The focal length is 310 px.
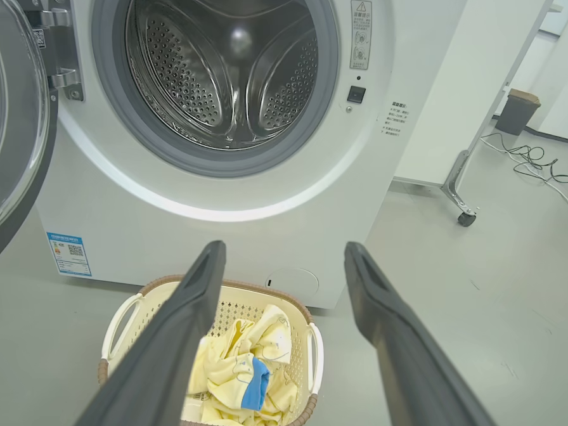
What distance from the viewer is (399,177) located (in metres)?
1.246

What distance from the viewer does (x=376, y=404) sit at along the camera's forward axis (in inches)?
22.15

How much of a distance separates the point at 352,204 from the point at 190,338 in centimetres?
46.9

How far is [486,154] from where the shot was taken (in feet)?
6.659

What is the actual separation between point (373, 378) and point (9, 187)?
0.633 m

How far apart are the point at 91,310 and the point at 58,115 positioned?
1.225 feet

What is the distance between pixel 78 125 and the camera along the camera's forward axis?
0.452 meters

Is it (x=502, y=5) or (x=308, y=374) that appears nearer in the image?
(x=308, y=374)

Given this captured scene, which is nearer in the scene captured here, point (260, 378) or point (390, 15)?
point (390, 15)

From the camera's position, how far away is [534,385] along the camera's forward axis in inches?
25.81

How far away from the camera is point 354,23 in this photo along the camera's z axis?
1.273 ft

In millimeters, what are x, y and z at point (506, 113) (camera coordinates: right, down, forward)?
(2046, -919, 2812)

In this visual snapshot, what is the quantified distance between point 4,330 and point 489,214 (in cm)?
157.2

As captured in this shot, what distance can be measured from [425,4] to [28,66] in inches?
17.67

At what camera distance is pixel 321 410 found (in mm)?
537

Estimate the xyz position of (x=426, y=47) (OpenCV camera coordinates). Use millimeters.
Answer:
(183, -212, 390)

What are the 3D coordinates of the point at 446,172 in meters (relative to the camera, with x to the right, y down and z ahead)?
(0.657, -0.162, 1.256)

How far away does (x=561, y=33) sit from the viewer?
2754mm

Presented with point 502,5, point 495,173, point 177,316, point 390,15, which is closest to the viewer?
point 177,316

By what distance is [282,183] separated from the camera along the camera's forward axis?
20.47 inches

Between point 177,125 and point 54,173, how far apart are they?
0.204 metres

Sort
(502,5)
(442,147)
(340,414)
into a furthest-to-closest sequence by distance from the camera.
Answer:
(442,147) > (502,5) > (340,414)

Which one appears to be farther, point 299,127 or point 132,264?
point 132,264
